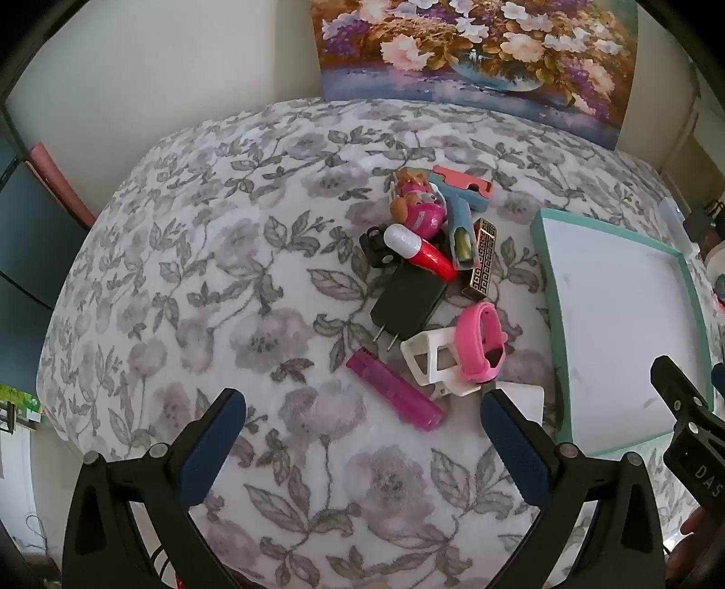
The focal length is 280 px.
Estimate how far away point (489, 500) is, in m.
0.16
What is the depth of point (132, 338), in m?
0.25
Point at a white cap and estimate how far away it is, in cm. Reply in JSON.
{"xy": [398, 238], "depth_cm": 18.8}
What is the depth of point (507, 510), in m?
0.15
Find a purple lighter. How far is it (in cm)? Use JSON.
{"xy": [408, 401], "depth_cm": 18.9}
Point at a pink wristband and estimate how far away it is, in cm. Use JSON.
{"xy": [479, 346], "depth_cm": 16.3}
